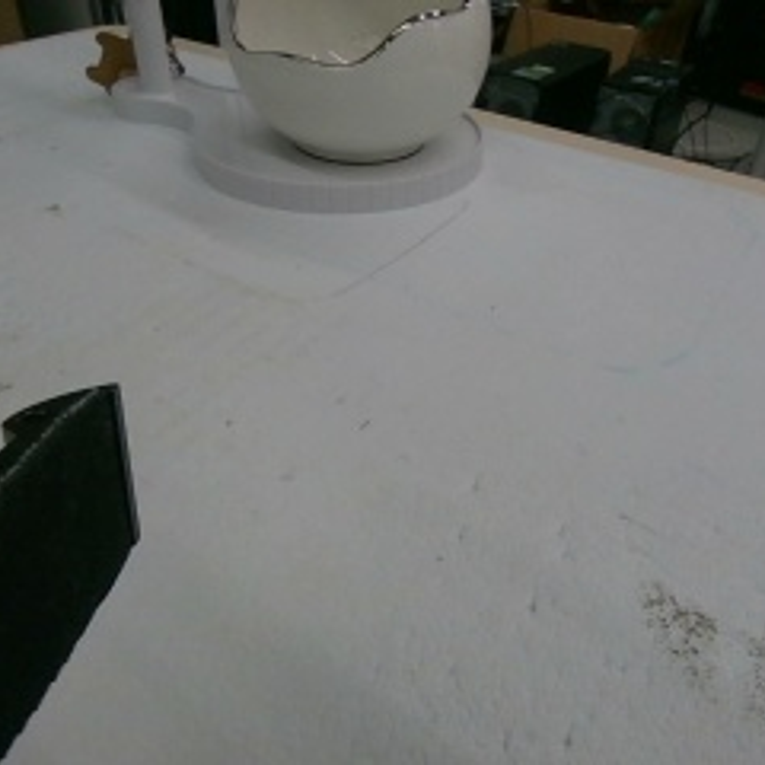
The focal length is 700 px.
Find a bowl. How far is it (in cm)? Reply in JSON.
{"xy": [358, 71], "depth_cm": 30.9}
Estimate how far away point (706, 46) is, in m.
2.479
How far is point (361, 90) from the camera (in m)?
0.316
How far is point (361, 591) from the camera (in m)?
0.180
